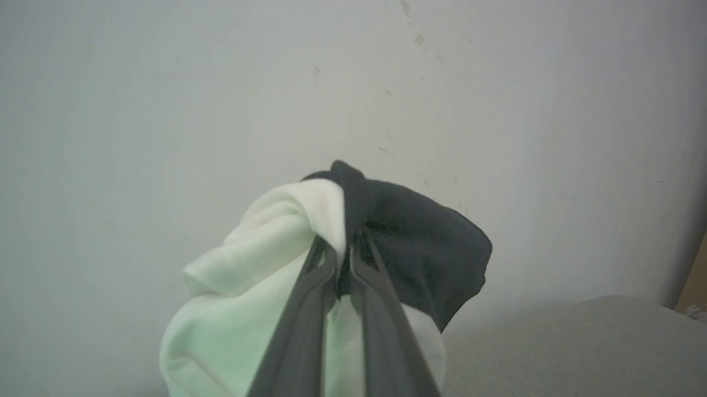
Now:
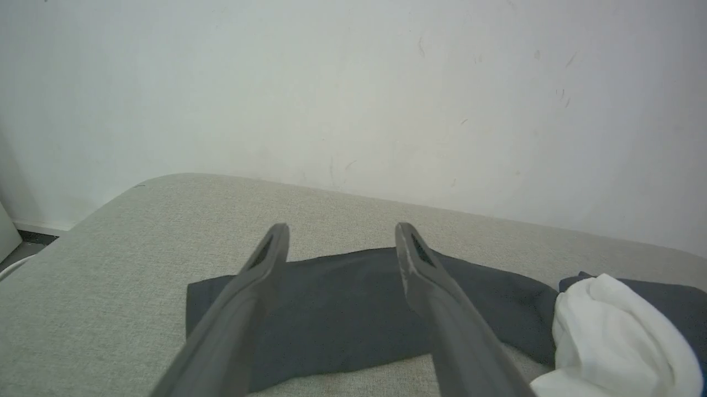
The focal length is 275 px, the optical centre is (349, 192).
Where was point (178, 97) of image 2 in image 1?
[69, 307]
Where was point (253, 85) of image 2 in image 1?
[159, 275]
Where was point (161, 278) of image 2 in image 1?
out of view
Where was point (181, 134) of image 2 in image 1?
[80, 345]
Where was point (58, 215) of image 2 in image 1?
out of view
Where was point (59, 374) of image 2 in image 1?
out of view
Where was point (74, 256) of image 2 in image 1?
out of view
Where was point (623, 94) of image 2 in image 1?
[519, 190]
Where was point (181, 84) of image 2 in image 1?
[72, 292]
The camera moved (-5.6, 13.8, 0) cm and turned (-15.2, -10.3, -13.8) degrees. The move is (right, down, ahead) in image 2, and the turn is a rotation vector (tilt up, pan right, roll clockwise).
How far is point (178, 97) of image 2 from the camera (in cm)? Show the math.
Match in image 1: (69, 307)
Lens distortion: too large to triangulate
Depth by eye ≈ 51.1 cm
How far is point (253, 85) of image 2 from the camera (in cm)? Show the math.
Match in image 1: (159, 275)
Lens distortion: small
With the camera's turn undone = (159, 275) rotated by (15.2, 10.3, 13.8) degrees = (223, 160)
Parallax in y = 160 − 85 = 75 px
Pixels from centre = 160 − 192 = -32 px
Depth = (focal length × move down − pixels from centre × move ahead) / parallax = (275 × 13.8 − (-32) × 0) / 75 = (3795 − 0) / 75 = 3795 / 75 = 50.6 cm
